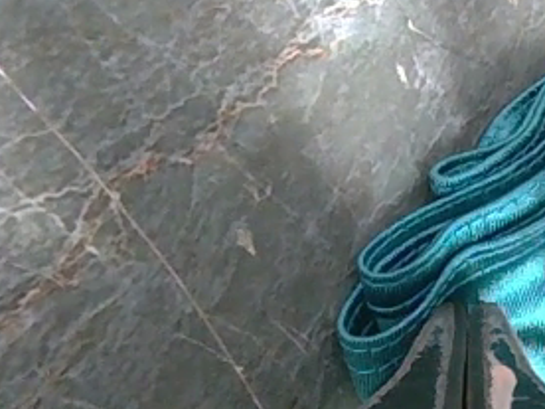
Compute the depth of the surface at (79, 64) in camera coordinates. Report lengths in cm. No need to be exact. 11 cm
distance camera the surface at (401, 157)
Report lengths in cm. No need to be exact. 14 cm
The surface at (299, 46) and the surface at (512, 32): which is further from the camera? the surface at (512, 32)
